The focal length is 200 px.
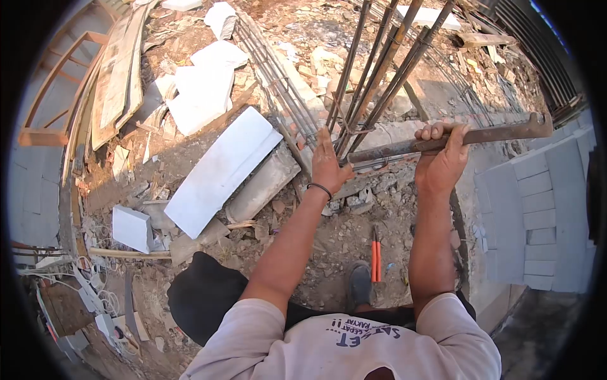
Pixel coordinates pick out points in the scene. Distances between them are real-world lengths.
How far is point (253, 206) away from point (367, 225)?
47.4cm

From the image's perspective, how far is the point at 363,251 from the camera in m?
0.704

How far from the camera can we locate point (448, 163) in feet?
0.704

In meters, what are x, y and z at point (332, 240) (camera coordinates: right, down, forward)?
(0.098, 0.173, 0.722)

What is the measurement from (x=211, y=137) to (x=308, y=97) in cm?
46.2

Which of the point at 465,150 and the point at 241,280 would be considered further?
the point at 241,280

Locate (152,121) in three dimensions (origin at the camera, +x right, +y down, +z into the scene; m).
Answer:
(-0.773, -0.369, 0.691)

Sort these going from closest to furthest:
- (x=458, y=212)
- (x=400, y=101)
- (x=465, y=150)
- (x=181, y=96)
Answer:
(x=465, y=150), (x=181, y=96), (x=458, y=212), (x=400, y=101)

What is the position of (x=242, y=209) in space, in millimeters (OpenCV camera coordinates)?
(-279, 63, 819)

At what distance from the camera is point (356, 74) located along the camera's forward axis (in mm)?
825

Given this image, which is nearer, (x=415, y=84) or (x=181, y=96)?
(x=181, y=96)

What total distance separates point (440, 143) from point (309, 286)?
2.064 ft

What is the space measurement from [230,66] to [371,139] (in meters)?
0.718

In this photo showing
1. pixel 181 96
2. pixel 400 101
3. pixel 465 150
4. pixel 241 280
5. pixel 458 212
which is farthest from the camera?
pixel 400 101

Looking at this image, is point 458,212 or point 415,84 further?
point 415,84

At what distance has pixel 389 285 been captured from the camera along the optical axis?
0.654 m

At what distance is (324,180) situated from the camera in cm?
44.4

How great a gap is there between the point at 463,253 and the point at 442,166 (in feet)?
2.604

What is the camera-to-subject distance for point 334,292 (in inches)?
25.38

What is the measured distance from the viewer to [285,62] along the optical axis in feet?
2.376

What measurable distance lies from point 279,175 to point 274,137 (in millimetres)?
162

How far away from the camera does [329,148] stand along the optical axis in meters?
0.439

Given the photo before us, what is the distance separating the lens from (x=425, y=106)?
76.7 cm
